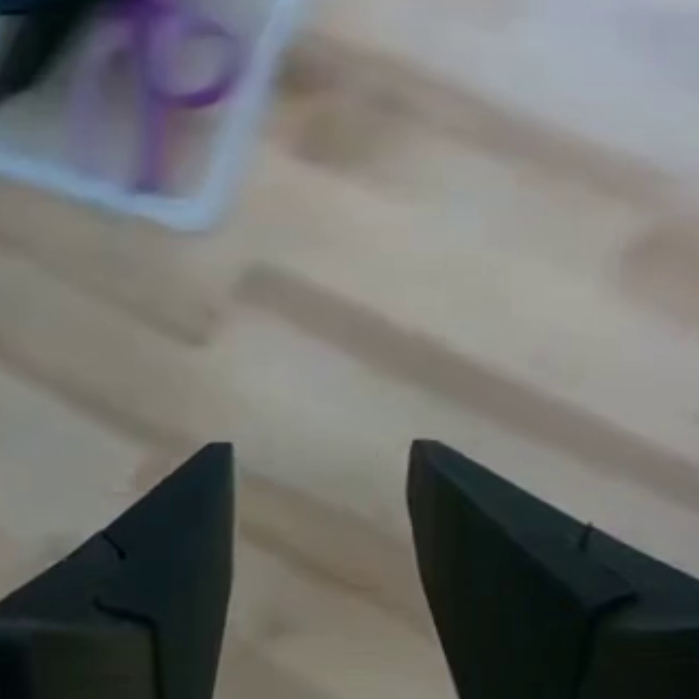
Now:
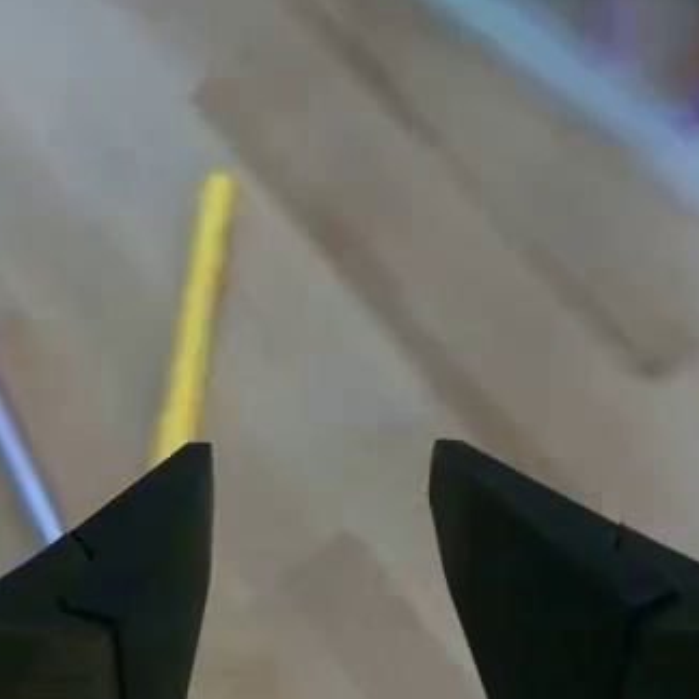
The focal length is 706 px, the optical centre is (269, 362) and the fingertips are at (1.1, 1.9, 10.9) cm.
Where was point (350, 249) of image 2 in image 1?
out of view
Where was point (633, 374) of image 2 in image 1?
[189, 348]
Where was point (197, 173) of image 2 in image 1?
out of view
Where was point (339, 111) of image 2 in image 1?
out of view
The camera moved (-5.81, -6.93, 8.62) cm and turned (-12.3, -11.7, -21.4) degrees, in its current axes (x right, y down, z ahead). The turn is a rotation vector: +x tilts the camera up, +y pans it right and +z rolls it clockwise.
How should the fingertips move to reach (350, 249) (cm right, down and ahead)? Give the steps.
In image 1: out of view, so can't triangulate
Estimated depth ≈ 20.9 cm
Right of the camera = (x − centre x) × depth ÷ focal length = (350 − 269) × 20.9 ÷ 706 = 2.4 cm
Down from the camera = (y − centre y) × depth ÷ focal length = (249 − 362) × 20.9 ÷ 706 = -3.3 cm
Offset = (right, down, depth) − fingertips = (2.4, -3.3, 20.9) − (1.1, 1.9, 10.9) = (1.3, -5.2, 10.0) cm
If I closed now, would that point be between the fingertips? no
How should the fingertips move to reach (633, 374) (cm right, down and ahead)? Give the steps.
In image 1: (189, 348)
Lens distortion: small
Without the rotation = (189, 348) rotated by (12.3, 11.7, 21.4) degrees = (370, 194)
Parallax in x = 370 − 633 = -263 px
Pixels from centre = 370 − 269 = 101 px
Depth = (focal length × move right − pixels from centre × move ahead) ÷ parallax = (706 × (-5.81) − 101 × 8.62) ÷ (-263) = (-4101.86 − 870.62) ÷ (-263) = -4972.48 ÷ (-263) = 18.9 cm
Right of the camera = (x − centre x) × depth ÷ focal length = (633 − 269) × 18.9 ÷ 706 = 9.7 cm
Down from the camera = (y − centre y) × depth ÷ focal length = (374 − 362) × 18.9 ÷ 706 = 0.3 cm
Offset = (right, down, depth) − fingertips = (9.7, 0.3, 18.9) − (1.1, 1.9, 10.9) = (8.6, -1.6, 8.0) cm
If I closed now, would that point be between the fingertips? no
